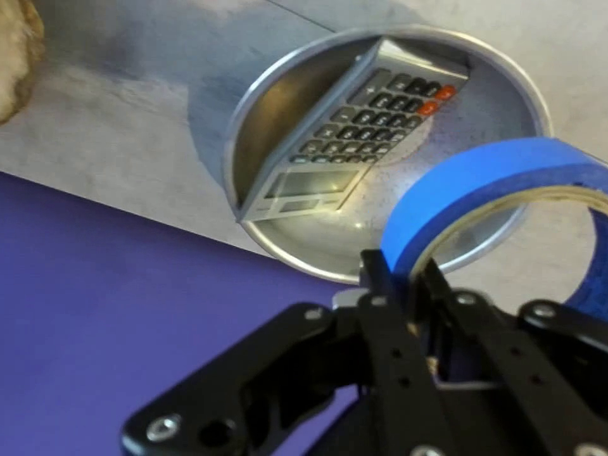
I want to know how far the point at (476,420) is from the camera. 0.086m
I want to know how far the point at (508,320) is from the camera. 0.124m
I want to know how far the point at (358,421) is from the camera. 0.087m
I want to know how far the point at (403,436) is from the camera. 0.072m
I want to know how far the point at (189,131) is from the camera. 0.360m
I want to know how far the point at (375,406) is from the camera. 0.085m
